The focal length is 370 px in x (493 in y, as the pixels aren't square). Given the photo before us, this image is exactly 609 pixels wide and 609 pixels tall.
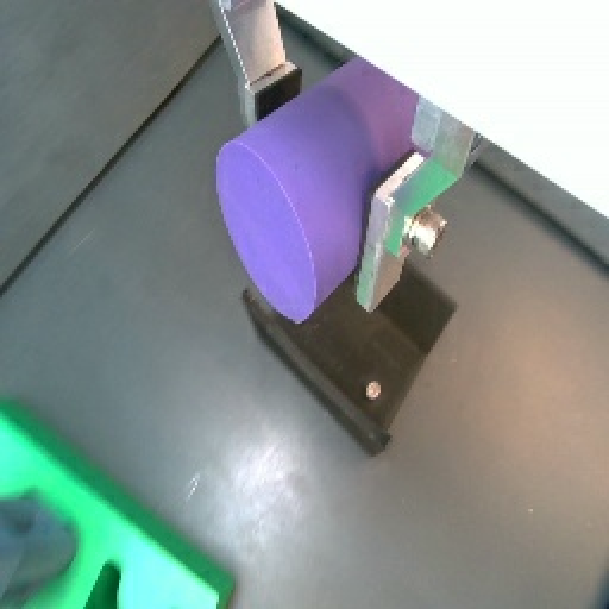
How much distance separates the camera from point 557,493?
277 millimetres

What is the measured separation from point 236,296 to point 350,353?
10.8 centimetres

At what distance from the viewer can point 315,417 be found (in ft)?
0.993

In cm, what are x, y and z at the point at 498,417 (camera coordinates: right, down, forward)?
(16.0, 6.6, 29.4)

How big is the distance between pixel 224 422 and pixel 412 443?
0.151m

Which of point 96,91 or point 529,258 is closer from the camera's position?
point 529,258

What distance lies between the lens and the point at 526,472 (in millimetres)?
282

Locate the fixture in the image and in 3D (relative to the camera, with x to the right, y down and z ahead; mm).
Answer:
(360, 358), at (52, 31, 305)

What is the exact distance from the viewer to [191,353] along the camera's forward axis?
1.058 ft

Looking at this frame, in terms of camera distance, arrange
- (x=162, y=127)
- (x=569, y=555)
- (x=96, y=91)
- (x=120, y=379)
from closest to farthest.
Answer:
1. (x=569, y=555)
2. (x=120, y=379)
3. (x=96, y=91)
4. (x=162, y=127)

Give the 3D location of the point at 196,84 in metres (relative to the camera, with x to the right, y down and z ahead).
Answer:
(-0.109, -0.180, 0.398)

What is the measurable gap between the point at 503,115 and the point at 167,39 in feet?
1.306

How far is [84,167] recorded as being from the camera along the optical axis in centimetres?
35.9

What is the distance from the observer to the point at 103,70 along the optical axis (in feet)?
1.159

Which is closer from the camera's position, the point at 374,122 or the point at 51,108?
the point at 374,122

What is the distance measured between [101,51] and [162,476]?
0.981 ft

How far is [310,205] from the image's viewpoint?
0.381ft

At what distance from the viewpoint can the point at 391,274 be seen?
0.135 metres
